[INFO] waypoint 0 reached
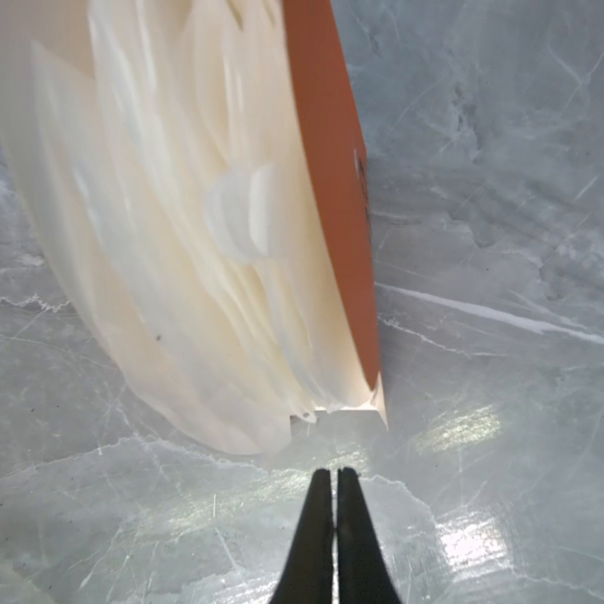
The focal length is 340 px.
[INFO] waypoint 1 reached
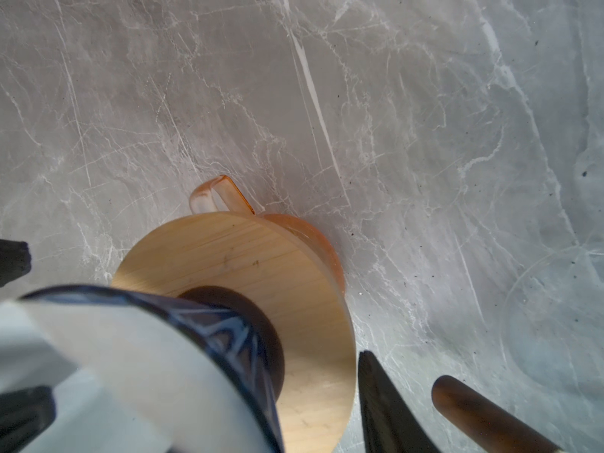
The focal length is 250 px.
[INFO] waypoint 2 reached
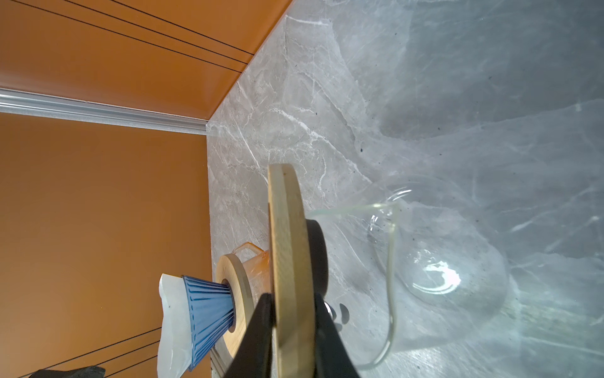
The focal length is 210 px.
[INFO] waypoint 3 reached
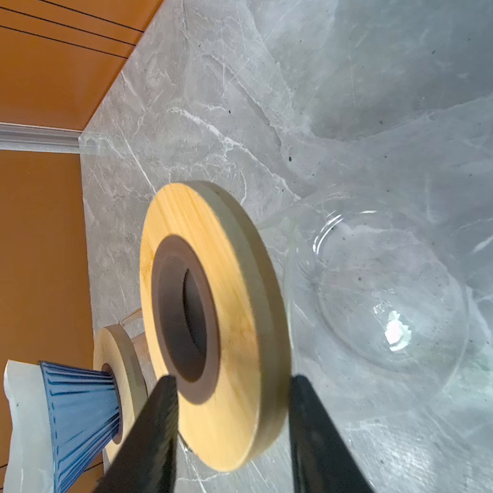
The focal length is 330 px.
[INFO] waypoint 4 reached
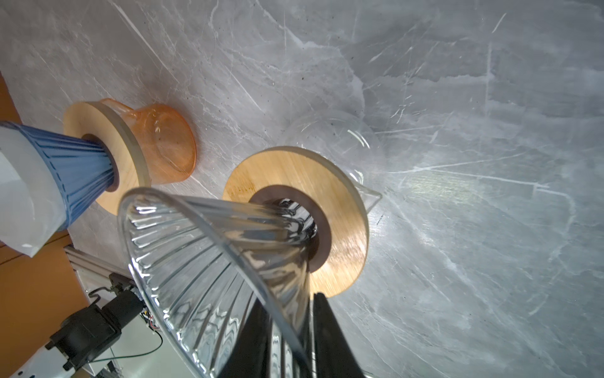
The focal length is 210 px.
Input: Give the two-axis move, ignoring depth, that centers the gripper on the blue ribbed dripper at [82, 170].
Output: Jog 7.4 in left and 0.4 in up.
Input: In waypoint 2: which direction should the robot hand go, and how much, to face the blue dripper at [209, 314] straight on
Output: Shift 3.6 in left and 5.5 in down.
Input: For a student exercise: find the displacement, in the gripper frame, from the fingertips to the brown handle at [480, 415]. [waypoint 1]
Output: About 3.6 in right, 2.3 in down and 0.5 in forward.
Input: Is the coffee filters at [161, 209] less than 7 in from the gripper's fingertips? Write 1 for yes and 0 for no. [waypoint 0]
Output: 1
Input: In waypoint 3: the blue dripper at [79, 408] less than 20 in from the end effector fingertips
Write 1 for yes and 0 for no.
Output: 1
